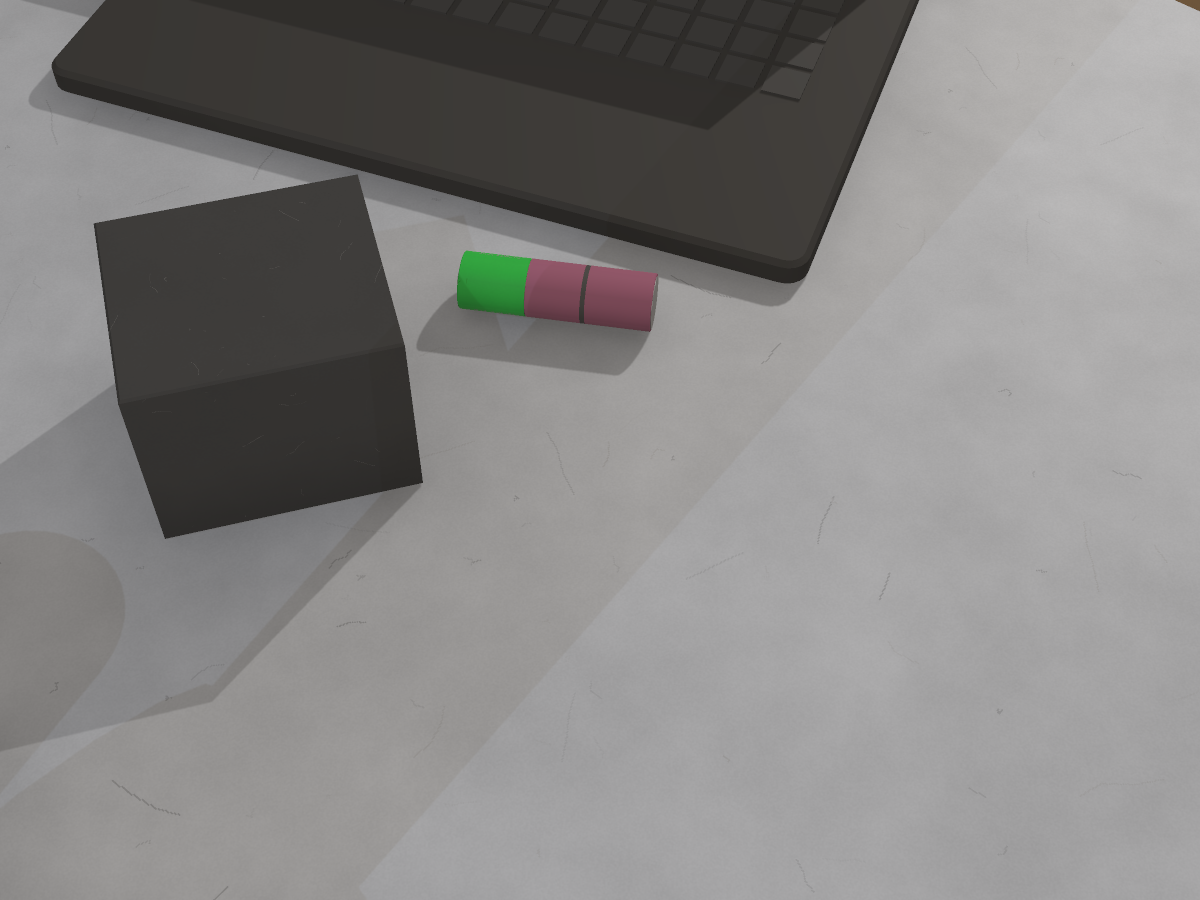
**Report the depth value at the battery at column 557, row 290. Use inches.**
~23.7 inches

**How far does the box at column 257, row 355 lie from the point of view of this shot in inches?**
~20.2 inches

**What distance separates the point at column 271, row 230 from the battery at column 557, row 290 in inches?**
~4.2 inches

**What is the distance between the camera and the point at column 536, row 42 in inches?**
~27.3 inches

**Measure the box at column 257, row 355 to the point at column 999, row 504, straight line. Use inches.**
~9.7 inches

**Which is nearer to the camera, would you say: the point at column 999, row 504 or the point at column 476, row 103?**
the point at column 999, row 504

